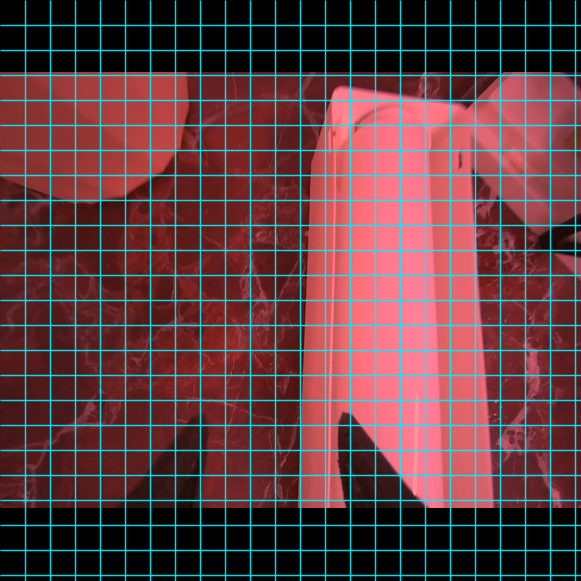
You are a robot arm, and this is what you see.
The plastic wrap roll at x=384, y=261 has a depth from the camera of 5.7 inches.
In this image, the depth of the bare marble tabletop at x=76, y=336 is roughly 6.5 inches.
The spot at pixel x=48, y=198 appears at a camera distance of 6.9 inches.
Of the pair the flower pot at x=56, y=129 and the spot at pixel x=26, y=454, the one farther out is the spot at pixel x=26, y=454.
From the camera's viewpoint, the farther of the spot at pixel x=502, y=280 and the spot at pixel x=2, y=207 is the spot at pixel x=502, y=280.
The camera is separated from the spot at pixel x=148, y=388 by 6.6 inches.
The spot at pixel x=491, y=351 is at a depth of 8.5 inches.
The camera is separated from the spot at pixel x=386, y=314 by 5.4 inches.
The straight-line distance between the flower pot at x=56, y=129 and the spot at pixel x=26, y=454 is 7.6 inches.
